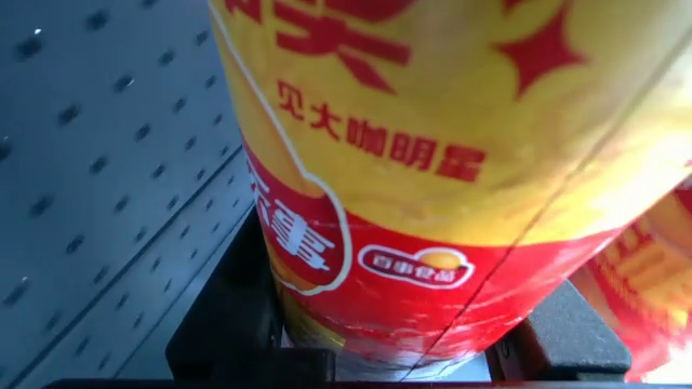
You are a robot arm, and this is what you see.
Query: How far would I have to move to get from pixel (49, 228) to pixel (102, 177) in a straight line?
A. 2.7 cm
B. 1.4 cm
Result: A. 2.7 cm
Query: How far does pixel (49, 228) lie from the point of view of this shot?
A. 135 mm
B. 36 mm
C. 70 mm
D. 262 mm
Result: A. 135 mm
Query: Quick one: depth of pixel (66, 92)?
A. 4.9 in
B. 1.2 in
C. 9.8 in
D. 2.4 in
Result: A. 4.9 in
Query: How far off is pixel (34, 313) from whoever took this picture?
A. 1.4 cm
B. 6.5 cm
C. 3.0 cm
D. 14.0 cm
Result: D. 14.0 cm
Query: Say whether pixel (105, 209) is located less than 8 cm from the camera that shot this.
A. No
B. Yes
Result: A. No
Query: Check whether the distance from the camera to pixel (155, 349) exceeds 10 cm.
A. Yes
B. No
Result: A. Yes
